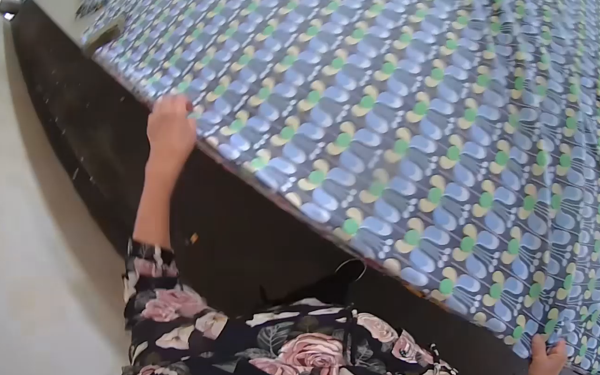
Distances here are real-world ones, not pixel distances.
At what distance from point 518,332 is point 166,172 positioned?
1.883ft

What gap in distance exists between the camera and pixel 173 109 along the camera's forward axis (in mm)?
386

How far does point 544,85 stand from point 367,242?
0.44 m

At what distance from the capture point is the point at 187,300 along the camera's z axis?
0.30 m

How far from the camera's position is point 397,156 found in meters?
0.40

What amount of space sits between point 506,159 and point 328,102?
0.30m

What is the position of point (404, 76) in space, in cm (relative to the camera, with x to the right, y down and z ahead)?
(16.9, -17.9, 41.8)

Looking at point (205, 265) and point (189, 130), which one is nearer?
point (189, 130)

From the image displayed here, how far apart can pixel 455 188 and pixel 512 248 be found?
0.14 meters

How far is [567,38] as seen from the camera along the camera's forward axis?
34.7 cm

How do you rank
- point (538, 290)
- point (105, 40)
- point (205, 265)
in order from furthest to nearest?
point (205, 265)
point (105, 40)
point (538, 290)

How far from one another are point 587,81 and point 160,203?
0.81 meters

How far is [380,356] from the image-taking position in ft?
0.79

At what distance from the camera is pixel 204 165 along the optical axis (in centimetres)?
128.5

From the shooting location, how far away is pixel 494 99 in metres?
0.38

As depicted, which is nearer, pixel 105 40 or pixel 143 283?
pixel 143 283

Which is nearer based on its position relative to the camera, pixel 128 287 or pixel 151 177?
pixel 128 287

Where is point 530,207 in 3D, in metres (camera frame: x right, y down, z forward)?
(0.355, 0.039, 0.339)

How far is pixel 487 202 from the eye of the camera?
358mm

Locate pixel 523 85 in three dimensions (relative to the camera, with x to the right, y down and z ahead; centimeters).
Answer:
(38.6, -17.1, 36.2)

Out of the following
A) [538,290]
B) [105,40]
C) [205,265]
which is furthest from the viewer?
[205,265]

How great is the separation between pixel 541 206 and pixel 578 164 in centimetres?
12.1

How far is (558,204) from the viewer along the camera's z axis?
327 mm
